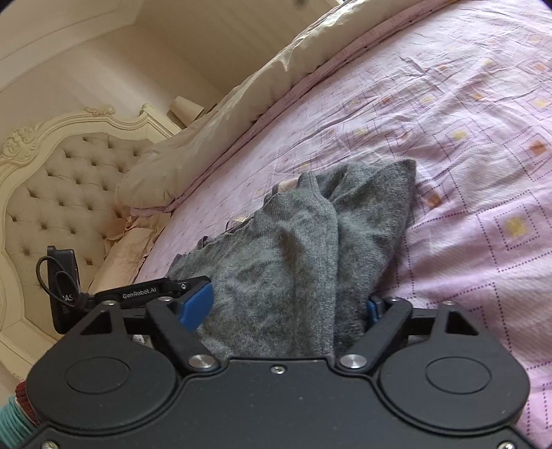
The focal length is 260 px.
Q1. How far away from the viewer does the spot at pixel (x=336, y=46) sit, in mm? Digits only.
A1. 459

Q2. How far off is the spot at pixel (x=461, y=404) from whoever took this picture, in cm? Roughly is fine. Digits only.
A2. 3

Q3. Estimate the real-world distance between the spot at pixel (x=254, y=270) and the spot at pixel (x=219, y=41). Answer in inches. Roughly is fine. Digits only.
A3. 93

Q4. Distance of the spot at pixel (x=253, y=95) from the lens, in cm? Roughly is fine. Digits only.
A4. 59

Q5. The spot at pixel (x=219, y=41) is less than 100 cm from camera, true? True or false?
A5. false

